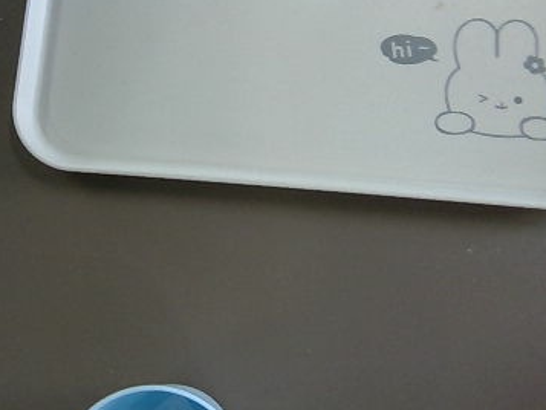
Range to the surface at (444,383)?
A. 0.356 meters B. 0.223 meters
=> A. 0.356 meters
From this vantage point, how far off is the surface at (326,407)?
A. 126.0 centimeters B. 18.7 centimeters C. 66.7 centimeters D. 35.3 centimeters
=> D. 35.3 centimeters
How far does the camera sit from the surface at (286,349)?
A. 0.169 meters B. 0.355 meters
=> B. 0.355 meters
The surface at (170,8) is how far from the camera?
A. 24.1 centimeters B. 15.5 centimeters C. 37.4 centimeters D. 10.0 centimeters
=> C. 37.4 centimeters
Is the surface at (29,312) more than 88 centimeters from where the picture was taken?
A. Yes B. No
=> B. No
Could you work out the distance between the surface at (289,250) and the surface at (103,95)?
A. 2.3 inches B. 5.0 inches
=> B. 5.0 inches
